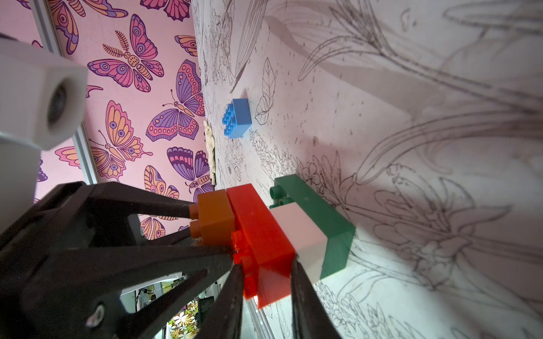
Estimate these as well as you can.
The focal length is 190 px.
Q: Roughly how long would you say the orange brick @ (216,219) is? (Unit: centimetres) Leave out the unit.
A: 3.3
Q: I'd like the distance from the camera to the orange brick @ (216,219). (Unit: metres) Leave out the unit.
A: 0.108
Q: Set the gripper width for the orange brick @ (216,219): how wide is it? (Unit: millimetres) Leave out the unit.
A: 21
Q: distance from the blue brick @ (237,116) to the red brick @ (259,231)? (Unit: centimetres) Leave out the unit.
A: 16.0
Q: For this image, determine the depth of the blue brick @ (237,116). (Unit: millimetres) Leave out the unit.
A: 230
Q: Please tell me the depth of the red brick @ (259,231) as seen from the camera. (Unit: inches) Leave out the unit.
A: 3.9
